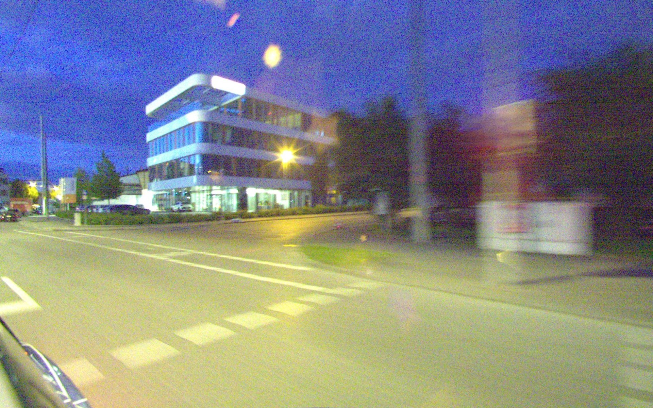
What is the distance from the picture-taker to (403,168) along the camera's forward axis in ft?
51.3

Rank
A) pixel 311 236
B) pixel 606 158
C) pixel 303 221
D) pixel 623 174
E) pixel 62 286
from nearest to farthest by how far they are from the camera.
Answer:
pixel 62 286, pixel 606 158, pixel 623 174, pixel 311 236, pixel 303 221

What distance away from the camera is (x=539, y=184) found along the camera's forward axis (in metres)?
12.3

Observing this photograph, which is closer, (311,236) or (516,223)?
(516,223)

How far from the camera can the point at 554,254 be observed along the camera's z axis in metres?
9.37

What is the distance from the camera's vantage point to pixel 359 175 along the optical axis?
16357mm

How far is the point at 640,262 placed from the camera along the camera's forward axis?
8.44m

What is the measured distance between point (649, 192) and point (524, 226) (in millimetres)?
3936

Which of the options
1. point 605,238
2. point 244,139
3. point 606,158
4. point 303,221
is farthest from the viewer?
point 244,139

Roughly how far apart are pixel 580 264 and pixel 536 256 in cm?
112

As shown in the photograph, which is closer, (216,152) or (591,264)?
(591,264)

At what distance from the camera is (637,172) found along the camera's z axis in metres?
9.69

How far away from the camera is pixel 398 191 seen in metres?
15.6

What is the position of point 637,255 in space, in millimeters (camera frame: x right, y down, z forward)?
(8422, 1365, 9051)

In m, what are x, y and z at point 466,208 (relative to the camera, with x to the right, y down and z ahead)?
(7.90, 0.30, 18.44)

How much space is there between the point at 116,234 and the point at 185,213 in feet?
78.4

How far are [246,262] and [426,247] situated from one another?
20.7 feet

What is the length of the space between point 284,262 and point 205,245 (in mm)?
7976

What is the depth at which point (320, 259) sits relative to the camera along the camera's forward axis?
10.7 meters

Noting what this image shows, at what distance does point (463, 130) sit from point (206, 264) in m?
13.1

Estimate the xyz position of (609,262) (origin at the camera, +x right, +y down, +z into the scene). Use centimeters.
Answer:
(732, 148, 861)

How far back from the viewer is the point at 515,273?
25.9 feet

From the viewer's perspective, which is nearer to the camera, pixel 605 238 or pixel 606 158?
pixel 606 158
